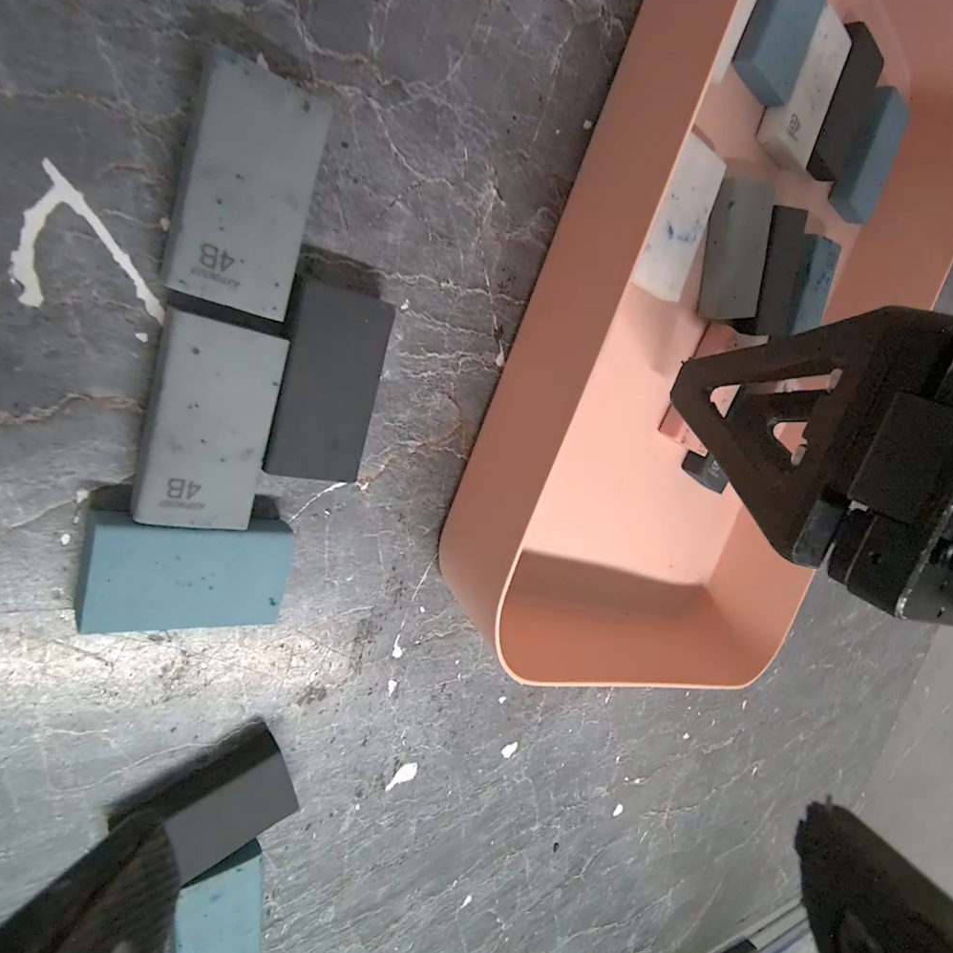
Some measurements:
If you extend the line from the light blue eraser at (870,163) through the dark grey eraser at (342,322) beyond the dark grey eraser at (342,322), does it keep heading left or right horizontally?
Answer:
left
Counting objects from the left edge of the photo, would the light blue eraser at (870,163) be counted before the dark grey eraser at (342,322)?
Answer:
no
